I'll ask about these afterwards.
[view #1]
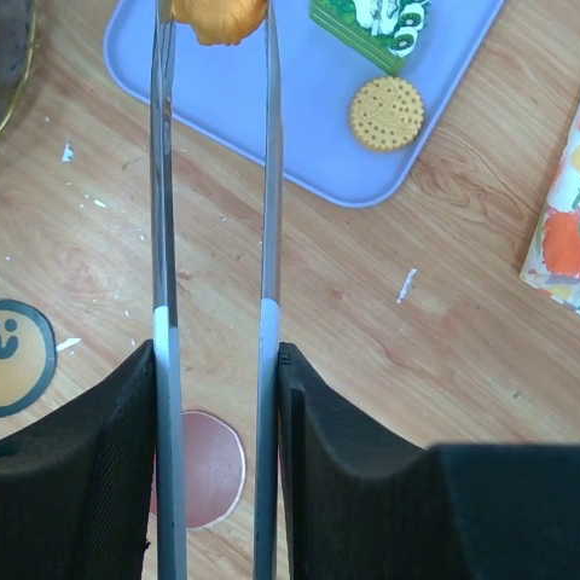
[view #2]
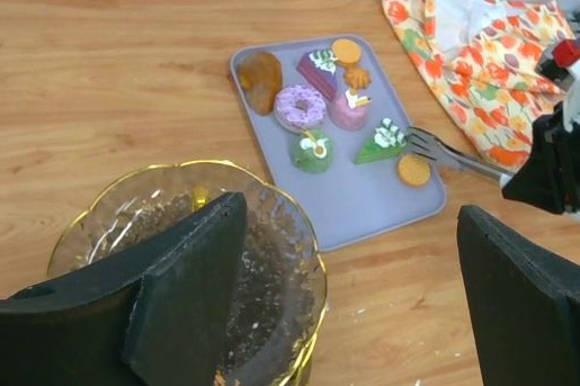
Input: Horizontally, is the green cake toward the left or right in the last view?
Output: right
